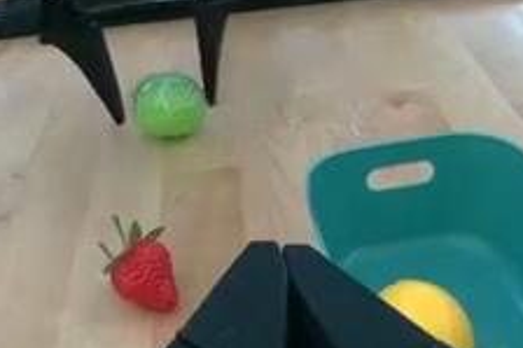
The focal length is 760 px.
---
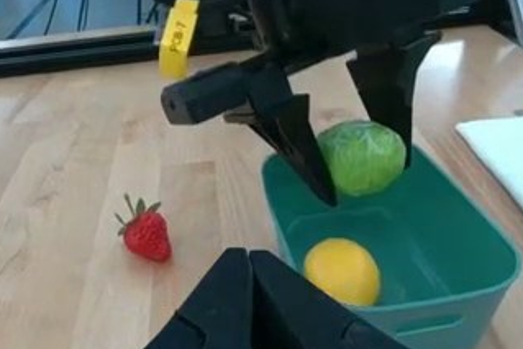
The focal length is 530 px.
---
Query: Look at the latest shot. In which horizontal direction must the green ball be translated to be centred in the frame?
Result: Left
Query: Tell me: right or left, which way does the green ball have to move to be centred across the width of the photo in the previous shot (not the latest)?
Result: Right
